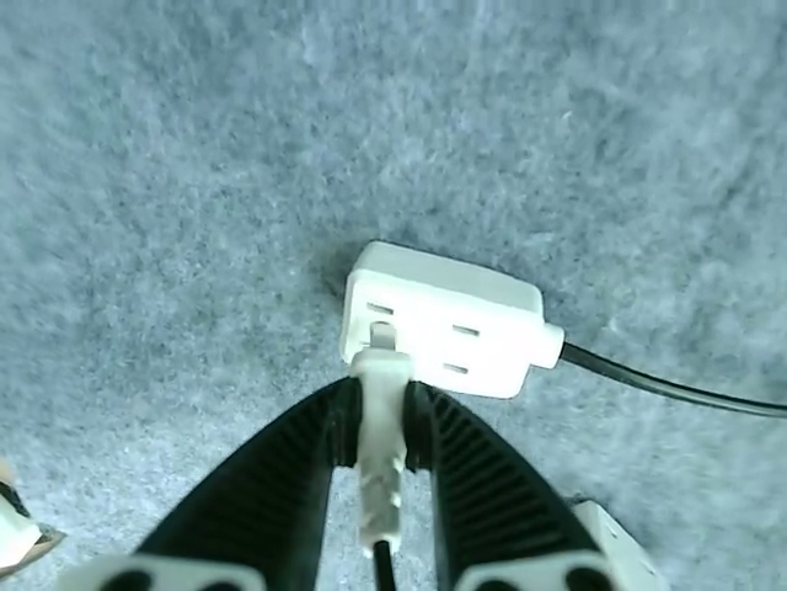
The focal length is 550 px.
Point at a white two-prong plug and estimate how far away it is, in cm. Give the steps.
Position in the image: (380, 445)
Endpoints: (380, 323), (380, 541)
Span in the image = 541 - 323 = 218 px
Real span ≈ 5.0 cm
Depth = focal length × real span / span in the image = 550 × 5.0 / 218 = 12.6 cm
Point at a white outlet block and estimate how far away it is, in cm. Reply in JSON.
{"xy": [450, 324], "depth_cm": 13.7}
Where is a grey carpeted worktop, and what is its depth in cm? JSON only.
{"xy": [185, 148], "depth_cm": 14.4}
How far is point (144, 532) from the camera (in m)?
0.21
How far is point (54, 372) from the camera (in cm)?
17.8
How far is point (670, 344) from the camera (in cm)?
15.6
